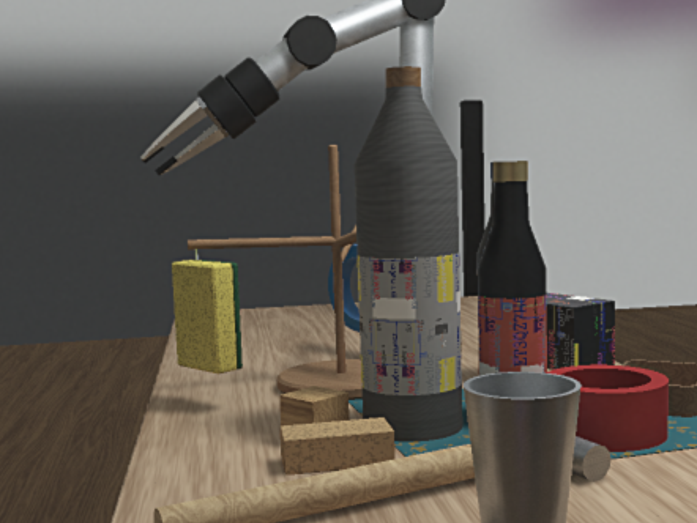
Where along the depth axis is pixel (428,350), counting from the camera?
Options: 45cm | 27cm | 129cm | 76cm
Answer: 76cm
Where along the depth axis is the bottle @ (511,282), counting from the camera?
Options: 39cm | 78cm | 155cm
Answer: 78cm
Where along the depth axis is the cup @ (522,459), counting from the camera?
Options: 113cm | 52cm
Answer: 52cm
Where along the depth axis is pixel (338,449), counting from the camera?
Options: 40cm | 13cm | 23cm | 70cm
Answer: 70cm
Where along the depth axis is pixel (398,424), counting from the camera?
Options: 77cm | 41cm
Answer: 77cm
Where along the depth axis is pixel (322,492), counting from the camera?
Options: 187cm | 106cm | 60cm | 34cm
Answer: 60cm
